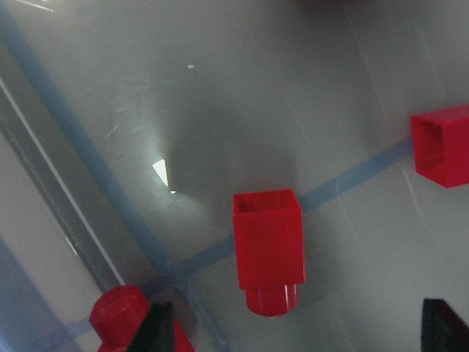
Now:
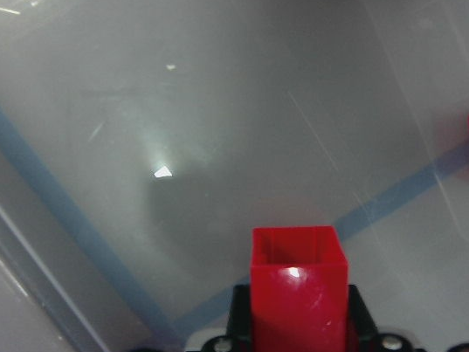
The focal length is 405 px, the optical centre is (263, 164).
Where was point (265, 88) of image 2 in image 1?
[260, 86]
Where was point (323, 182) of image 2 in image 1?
[300, 161]
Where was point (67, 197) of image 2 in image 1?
[103, 161]
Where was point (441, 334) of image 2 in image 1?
[387, 289]
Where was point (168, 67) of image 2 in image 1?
[189, 66]
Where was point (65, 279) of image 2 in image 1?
[96, 226]
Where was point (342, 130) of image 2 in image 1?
[317, 122]
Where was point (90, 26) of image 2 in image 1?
[132, 31]
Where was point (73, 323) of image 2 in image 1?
[99, 261]
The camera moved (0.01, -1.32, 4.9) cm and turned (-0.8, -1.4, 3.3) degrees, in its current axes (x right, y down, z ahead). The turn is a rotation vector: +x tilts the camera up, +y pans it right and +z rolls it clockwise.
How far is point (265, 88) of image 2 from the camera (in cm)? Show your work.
In image 1: (260, 86)
Lens distortion: small
With the camera's turn undone = (260, 86) rotated by (0.8, 1.4, -3.3) degrees = (265, 80)
Parallax in y = 80 - 88 = -8 px, too small to triangulate
Depth ≈ 15.3 cm
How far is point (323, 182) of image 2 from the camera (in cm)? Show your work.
In image 1: (300, 161)
Lens distortion: small
With the camera's turn undone = (300, 161) rotated by (0.8, 1.4, -3.3) degrees = (310, 153)
Parallax in y = 153 - 182 = -29 px
Pixels from centre = 153 - 164 = -11 px
Depth = (focal length × move down - pixels from centre × move ahead) / parallax = (405 × (-1.32) - (-11) × 4.9) / (-29) = (-534.6 - (-53.9)) / (-29) = -480.7 / (-29) = 16.6 cm
